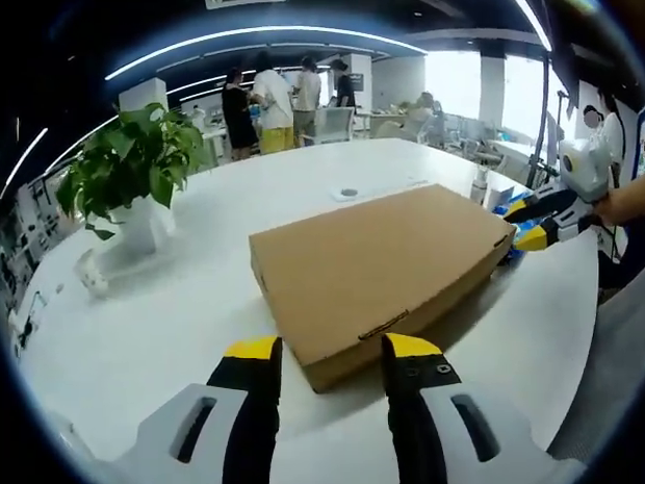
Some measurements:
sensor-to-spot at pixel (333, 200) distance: 488 mm
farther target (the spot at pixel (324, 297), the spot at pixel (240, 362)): the spot at pixel (324, 297)
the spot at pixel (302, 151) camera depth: 918 mm
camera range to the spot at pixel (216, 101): 5010 mm
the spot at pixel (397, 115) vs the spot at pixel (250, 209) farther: the spot at pixel (397, 115)
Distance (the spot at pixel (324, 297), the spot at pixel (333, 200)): 357 mm
